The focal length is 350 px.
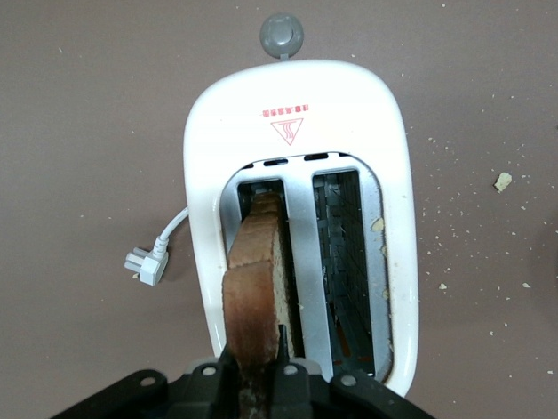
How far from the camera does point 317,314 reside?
0.203m

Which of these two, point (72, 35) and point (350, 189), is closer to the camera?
point (350, 189)

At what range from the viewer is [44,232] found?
355 mm

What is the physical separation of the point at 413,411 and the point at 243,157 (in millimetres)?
134

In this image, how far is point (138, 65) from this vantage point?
0.329 metres

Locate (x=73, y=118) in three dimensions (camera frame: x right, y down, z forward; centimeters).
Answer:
(-20.2, -8.9, 33.7)

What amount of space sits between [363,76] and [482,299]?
0.303 metres

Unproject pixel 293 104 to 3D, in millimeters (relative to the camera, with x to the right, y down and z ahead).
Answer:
(8, -54, 177)

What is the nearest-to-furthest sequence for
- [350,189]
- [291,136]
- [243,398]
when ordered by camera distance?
[243,398] < [291,136] < [350,189]

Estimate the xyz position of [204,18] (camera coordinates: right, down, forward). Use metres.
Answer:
(-0.069, -0.179, 0.322)

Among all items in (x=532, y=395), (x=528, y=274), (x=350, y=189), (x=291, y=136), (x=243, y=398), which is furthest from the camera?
(x=532, y=395)

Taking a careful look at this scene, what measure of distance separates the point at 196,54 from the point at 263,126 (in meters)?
0.194

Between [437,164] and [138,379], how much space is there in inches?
12.83

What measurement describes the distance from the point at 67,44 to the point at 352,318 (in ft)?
1.153

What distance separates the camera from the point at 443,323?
371 mm

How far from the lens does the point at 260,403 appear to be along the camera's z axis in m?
0.123

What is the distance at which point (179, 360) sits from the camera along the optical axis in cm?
37.8

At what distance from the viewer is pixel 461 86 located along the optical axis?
0.331 metres

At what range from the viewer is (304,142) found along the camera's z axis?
0.182 meters

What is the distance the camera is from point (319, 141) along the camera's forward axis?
18.2cm

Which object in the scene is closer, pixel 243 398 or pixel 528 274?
pixel 243 398

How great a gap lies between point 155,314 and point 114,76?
9.64 inches

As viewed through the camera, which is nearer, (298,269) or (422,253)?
(298,269)
